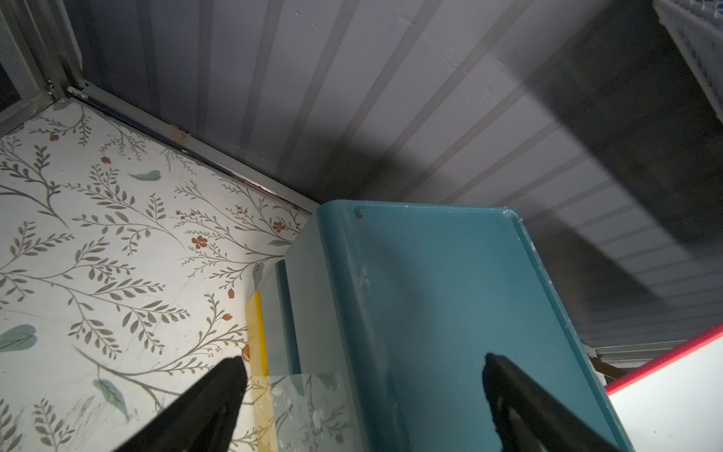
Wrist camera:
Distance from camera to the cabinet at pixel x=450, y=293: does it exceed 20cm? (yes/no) No.
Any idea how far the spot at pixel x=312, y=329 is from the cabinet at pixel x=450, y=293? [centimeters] 7.4cm.
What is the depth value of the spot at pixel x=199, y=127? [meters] 0.342m.
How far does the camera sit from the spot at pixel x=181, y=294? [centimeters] 25.8cm.
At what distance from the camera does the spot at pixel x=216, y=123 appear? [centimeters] 33.1cm.
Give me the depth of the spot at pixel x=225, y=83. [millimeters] 286mm.
